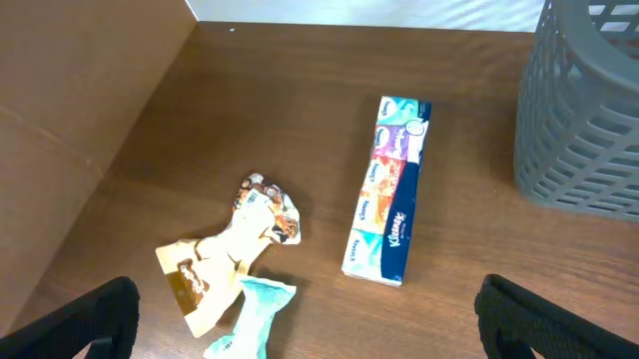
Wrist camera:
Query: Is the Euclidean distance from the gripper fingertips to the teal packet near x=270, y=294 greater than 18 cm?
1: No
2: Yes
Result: 2
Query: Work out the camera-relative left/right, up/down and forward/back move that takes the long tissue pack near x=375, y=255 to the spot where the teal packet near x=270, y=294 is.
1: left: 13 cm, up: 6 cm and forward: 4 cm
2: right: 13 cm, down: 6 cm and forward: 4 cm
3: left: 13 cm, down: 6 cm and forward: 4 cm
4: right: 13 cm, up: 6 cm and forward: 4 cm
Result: 3
